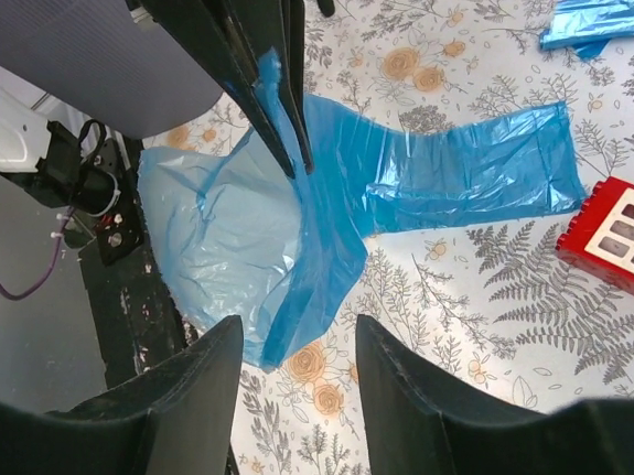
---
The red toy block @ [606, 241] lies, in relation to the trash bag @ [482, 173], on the right side of it in the image.
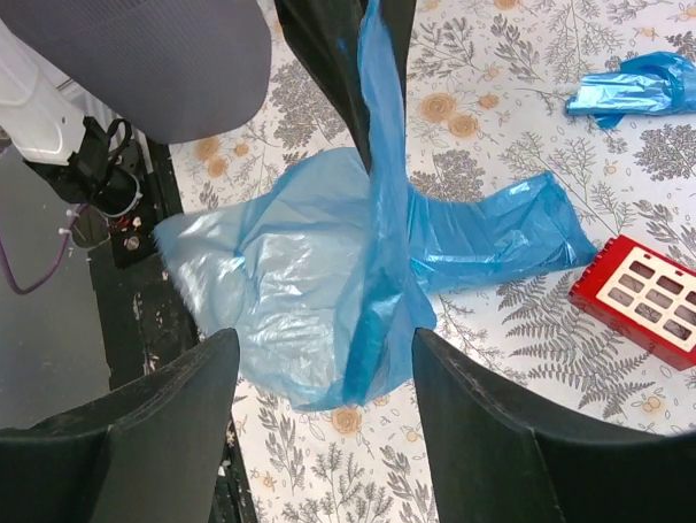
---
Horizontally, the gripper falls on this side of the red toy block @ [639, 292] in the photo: left
